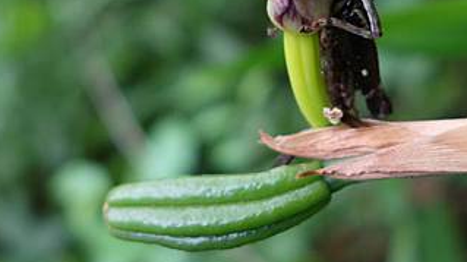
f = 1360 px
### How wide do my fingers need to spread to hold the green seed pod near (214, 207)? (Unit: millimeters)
9mm or so.

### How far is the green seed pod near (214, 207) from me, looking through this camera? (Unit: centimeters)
Maybe 17.3cm.

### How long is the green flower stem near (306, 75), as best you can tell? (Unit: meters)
Roughly 0.012m.

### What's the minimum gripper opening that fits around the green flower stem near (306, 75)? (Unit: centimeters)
Close to 0.4cm.

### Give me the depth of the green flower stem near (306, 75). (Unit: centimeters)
It's 17.5cm away.

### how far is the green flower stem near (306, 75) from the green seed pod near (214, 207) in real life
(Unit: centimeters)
Just about 2.1cm.

